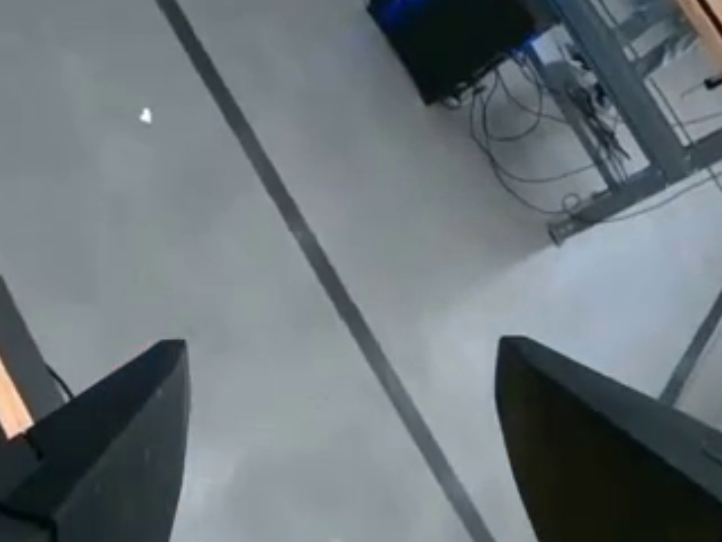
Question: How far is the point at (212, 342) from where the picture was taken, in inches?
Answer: I'd estimate 63.9 in.

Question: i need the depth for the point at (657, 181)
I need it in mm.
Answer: The camera is 2730 mm from the point at (657, 181).

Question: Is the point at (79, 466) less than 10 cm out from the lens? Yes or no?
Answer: yes

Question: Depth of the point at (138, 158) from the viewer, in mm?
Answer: It's 1696 mm away.

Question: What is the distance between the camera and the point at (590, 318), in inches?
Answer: 115.5 in, roughly.

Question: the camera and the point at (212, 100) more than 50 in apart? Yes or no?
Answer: yes

